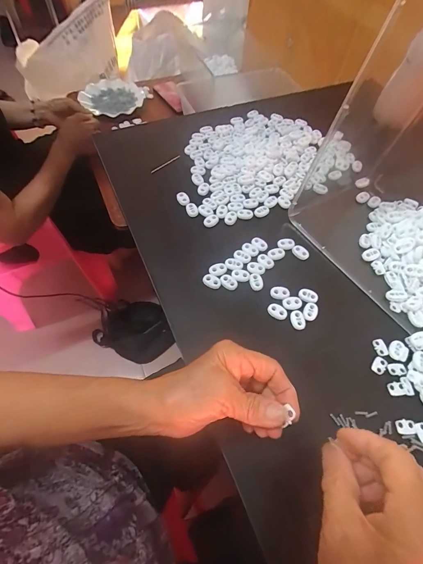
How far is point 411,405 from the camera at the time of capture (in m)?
0.296

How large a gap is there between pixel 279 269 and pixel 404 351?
16.6cm

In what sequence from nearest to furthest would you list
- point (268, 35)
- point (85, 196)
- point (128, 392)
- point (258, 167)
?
point (128, 392)
point (258, 167)
point (85, 196)
point (268, 35)

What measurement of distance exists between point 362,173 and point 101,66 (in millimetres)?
1267

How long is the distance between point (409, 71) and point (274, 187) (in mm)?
294

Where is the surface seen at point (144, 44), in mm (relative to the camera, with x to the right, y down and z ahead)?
(-288, -1021, 1254)

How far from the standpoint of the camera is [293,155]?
0.469 metres

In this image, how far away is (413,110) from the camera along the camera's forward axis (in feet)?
1.683

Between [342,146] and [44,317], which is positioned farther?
[44,317]

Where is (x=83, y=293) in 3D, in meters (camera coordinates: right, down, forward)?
(-0.454, 0.040, 1.033)

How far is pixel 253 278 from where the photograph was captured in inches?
14.03

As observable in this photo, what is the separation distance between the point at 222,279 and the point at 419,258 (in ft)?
0.809

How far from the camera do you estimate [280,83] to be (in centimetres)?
82.2

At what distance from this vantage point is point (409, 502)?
165 millimetres

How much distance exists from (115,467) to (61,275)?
71.2 centimetres

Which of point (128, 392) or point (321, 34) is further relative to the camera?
point (321, 34)

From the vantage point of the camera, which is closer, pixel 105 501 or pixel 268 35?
pixel 105 501

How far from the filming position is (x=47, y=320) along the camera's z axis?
1.092 meters

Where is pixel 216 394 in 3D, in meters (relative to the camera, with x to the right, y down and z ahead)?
(0.004, 0.086, 0.221)

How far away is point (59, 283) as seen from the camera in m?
0.959

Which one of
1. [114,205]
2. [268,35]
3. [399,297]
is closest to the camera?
[399,297]

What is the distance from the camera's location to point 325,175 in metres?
0.459

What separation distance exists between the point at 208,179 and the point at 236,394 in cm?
32.8
